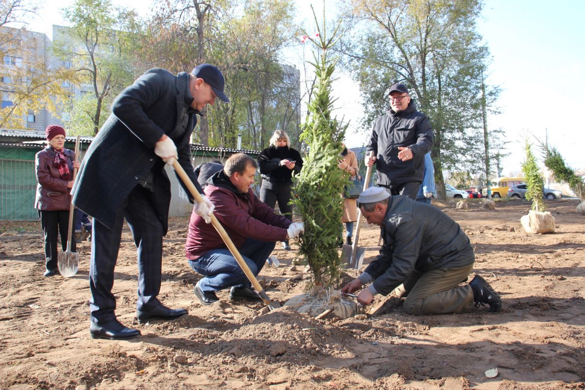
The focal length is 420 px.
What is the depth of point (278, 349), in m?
2.72
